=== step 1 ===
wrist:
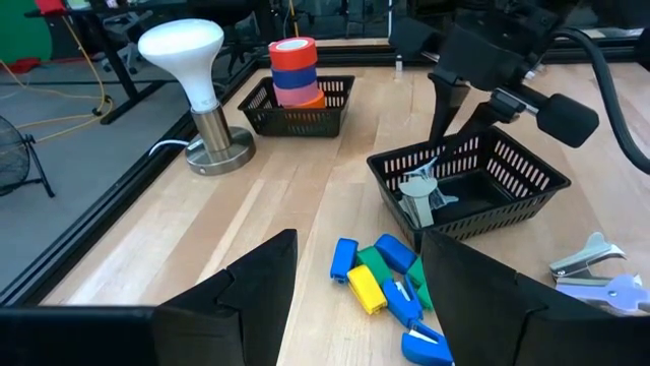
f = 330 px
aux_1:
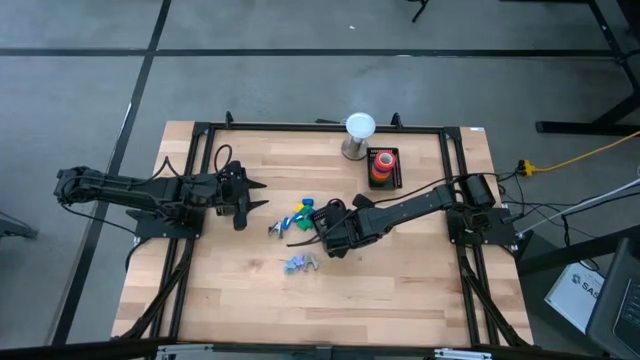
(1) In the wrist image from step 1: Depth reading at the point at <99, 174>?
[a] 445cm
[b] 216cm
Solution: b
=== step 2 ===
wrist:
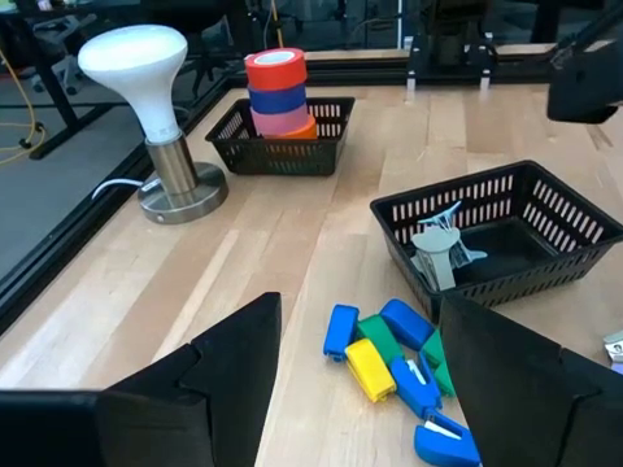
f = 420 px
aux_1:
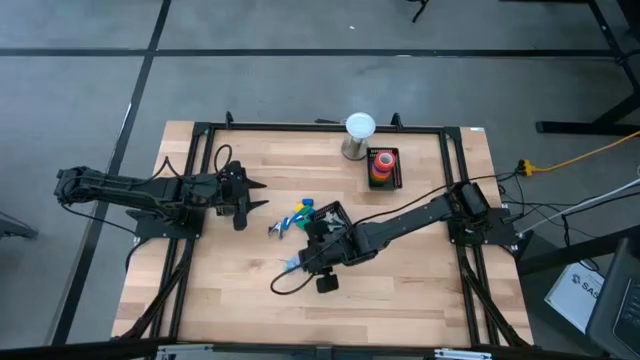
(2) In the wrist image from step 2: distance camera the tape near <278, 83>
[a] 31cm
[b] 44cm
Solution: b
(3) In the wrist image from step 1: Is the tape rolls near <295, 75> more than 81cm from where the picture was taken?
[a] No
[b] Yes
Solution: a
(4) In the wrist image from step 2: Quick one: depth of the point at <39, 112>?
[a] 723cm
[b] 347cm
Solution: b
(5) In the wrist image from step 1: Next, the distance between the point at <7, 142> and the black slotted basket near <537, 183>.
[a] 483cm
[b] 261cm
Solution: b
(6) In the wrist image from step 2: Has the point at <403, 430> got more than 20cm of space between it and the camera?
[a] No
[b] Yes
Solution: b
